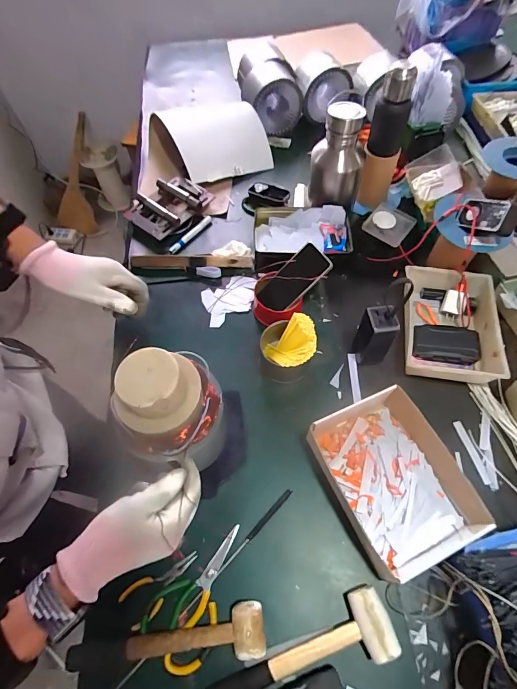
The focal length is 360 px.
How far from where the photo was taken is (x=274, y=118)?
108.6 cm

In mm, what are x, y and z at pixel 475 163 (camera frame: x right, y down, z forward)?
(604, -504, 1005)

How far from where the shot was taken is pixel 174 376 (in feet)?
1.446

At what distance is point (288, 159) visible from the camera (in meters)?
1.096

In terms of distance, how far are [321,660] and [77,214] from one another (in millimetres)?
2307

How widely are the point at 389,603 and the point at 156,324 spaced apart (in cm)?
63.8

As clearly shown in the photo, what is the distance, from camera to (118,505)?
0.359 meters

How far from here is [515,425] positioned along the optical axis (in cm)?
62.5

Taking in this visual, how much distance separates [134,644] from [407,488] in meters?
0.453

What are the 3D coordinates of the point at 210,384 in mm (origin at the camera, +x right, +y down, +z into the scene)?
(-71, 59, 532)

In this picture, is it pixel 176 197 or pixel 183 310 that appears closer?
pixel 183 310

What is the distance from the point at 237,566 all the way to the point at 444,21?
159.9 centimetres

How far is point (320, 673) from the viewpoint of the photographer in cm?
47.7

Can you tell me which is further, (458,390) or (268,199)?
(268,199)

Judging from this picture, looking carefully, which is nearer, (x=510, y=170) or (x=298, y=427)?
(x=298, y=427)

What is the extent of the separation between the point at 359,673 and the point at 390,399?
402 mm

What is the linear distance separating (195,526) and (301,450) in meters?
0.214

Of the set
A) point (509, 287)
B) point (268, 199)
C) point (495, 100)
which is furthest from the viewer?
point (495, 100)

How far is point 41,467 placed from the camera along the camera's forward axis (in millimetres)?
500

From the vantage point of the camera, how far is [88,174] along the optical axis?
2068 millimetres

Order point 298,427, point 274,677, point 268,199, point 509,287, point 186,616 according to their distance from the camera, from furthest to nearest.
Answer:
point 268,199, point 509,287, point 298,427, point 186,616, point 274,677

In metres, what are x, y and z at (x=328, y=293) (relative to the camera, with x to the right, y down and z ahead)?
(0.161, -0.118, 0.831)

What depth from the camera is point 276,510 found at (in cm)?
59.8
